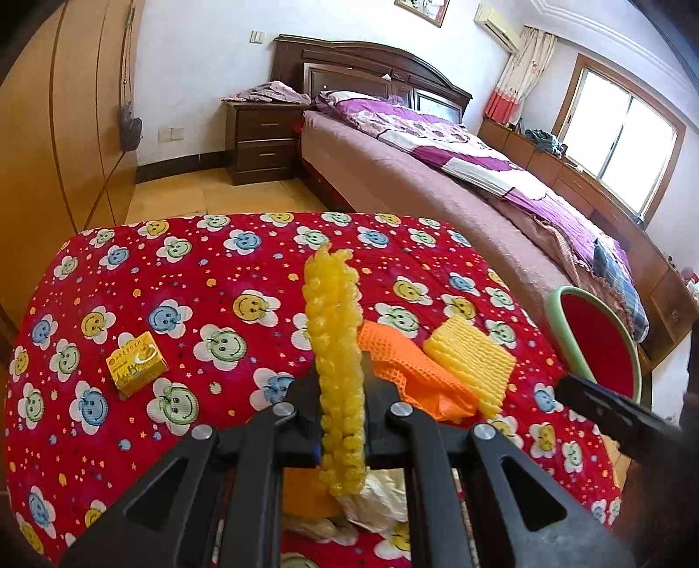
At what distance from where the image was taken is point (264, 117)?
1241mm

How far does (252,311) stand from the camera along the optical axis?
0.659ft

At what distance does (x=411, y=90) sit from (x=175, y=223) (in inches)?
92.27

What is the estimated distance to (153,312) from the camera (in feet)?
0.574

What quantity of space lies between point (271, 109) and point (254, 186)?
48.2cm

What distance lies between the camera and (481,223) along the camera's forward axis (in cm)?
72.6

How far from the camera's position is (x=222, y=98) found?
1.252 m

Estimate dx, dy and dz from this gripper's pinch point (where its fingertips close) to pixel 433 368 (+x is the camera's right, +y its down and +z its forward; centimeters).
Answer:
(4.6, 0.8, 0.2)

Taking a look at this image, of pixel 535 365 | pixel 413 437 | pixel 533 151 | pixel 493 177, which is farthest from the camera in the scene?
pixel 533 151

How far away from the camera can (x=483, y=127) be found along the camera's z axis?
2.572m

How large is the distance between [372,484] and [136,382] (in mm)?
153

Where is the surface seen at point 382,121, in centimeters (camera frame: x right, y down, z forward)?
(19.7, -91.3, 125.7)

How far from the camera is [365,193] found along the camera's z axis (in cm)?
108.3

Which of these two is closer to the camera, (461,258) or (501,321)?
(501,321)

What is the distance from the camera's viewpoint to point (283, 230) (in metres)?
0.281

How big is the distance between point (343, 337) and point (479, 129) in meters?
3.635

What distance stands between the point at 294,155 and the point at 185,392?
1.643 meters

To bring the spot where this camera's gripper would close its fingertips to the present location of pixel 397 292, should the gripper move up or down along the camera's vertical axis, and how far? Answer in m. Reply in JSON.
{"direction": "up", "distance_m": 0.032}

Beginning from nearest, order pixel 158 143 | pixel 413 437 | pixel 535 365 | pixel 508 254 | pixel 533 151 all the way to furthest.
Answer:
pixel 413 437
pixel 535 365
pixel 508 254
pixel 158 143
pixel 533 151

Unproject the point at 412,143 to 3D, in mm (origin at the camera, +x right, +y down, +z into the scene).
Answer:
(303, -667, 1084)

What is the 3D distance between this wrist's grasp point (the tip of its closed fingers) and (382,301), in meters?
0.116

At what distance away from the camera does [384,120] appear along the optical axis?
1283 millimetres

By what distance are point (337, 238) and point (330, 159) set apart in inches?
43.47

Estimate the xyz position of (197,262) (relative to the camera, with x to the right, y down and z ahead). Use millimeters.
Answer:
(-138, -24, 221)

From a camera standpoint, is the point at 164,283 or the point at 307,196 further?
the point at 307,196

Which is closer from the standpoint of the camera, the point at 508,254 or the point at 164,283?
the point at 164,283

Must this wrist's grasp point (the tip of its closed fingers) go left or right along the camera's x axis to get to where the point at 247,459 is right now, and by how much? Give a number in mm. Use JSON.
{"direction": "left", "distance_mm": 24}
